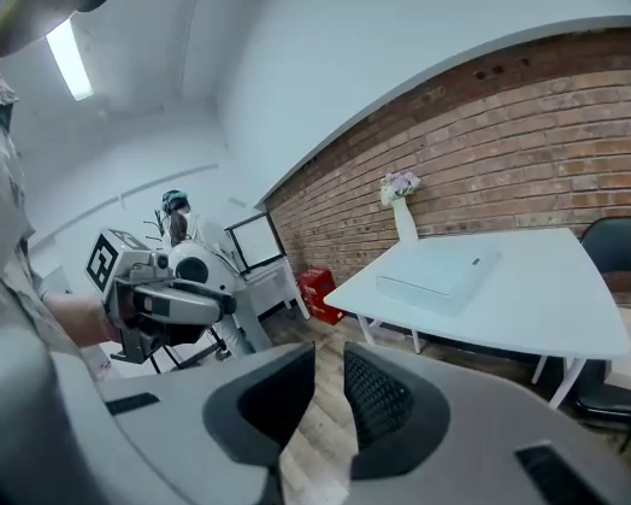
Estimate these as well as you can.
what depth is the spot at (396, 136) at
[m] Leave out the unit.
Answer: 0.777
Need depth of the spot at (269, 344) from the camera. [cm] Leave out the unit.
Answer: 144.5
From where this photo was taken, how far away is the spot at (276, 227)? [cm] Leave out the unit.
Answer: 240.2
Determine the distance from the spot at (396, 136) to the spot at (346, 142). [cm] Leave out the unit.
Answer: 34.8
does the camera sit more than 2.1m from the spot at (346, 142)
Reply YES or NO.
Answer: NO
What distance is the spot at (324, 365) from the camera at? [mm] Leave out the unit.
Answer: 1339
